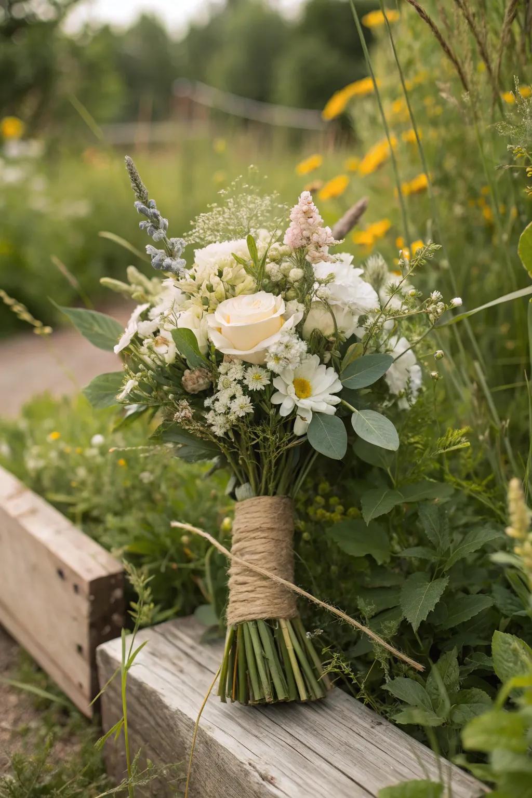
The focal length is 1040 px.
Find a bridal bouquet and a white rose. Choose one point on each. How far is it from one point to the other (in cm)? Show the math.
Bridal bouquet: pixel (264, 389), depth ≈ 75.1 cm
White rose: pixel (250, 324), depth ≈ 70.8 cm
Difference in the image plane ≈ 4.5 cm
Depth difference = 75.1 - 70.8 = 4.3 cm
Total distance = √(difference in the image plane² + depth difference²) = √(4.5² + 4.3²) = 6.2 cm
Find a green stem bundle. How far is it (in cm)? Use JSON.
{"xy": [270, 664], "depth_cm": 75.8}
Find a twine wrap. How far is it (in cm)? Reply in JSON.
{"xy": [264, 552], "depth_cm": 77.9}
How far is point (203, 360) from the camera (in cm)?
75.0
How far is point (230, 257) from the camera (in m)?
0.756
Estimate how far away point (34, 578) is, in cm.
103.5
